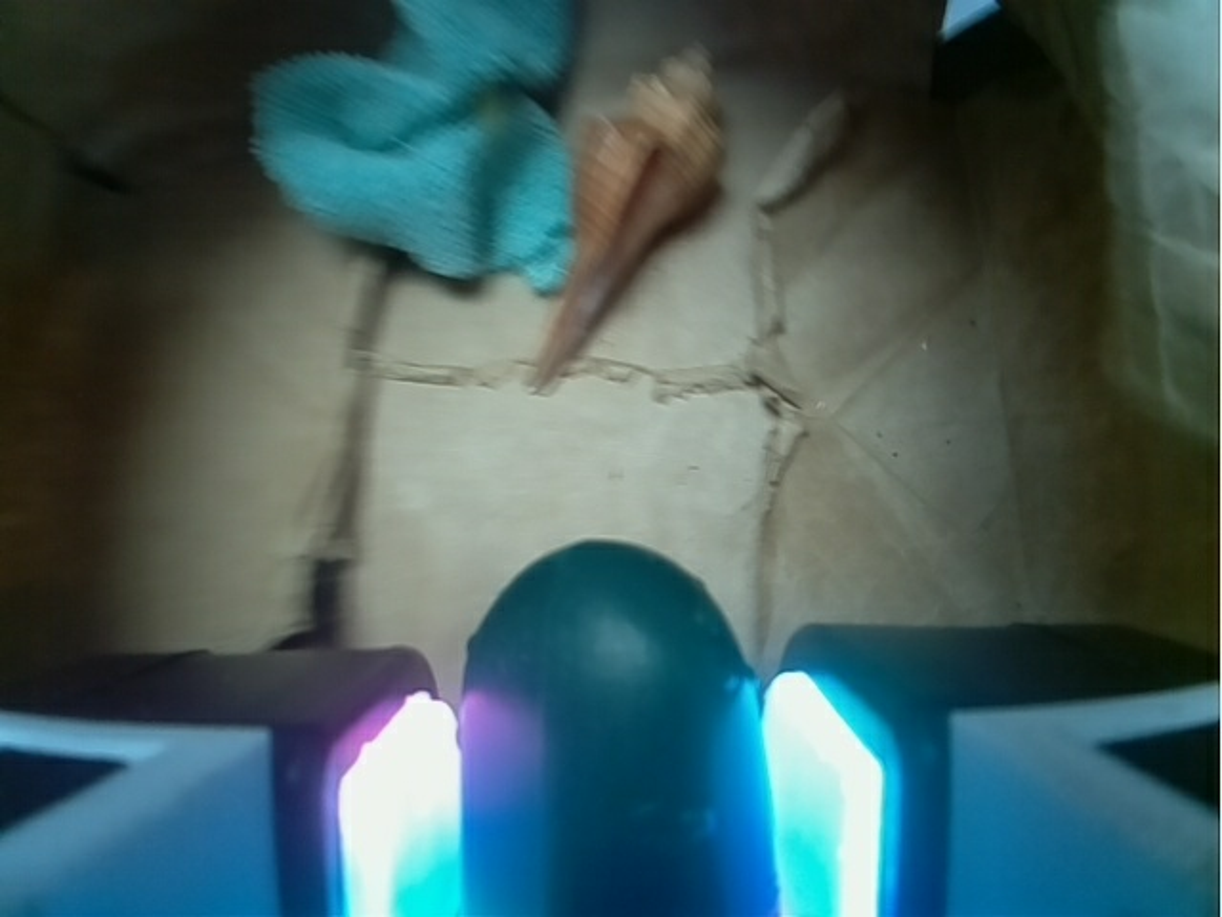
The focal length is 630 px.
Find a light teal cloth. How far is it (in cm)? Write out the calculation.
Location: (422, 151)
Endpoints: (254, 146), (564, 146)
Apparent size = 564 − 254 = 310 px
Physical size ≈ 7.5 cm
Distance from the camera = focal length × physical size / apparent size = 630 × 7.5 / 310 = 15.2 cm
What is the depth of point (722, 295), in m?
0.153
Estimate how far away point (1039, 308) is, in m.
0.138
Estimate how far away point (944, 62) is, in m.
0.143
